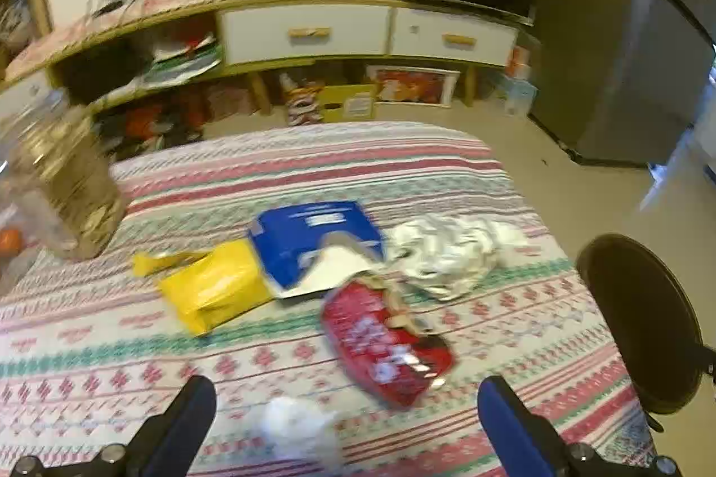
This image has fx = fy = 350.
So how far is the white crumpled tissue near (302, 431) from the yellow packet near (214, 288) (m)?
0.116 meters
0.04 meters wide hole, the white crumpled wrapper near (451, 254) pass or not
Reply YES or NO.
NO
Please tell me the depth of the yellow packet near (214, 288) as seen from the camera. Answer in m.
0.235 meters
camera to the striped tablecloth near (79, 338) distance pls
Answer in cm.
21.8 centimeters
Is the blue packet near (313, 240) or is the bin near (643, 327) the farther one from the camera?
The bin
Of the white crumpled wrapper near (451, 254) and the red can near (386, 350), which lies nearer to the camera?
The red can
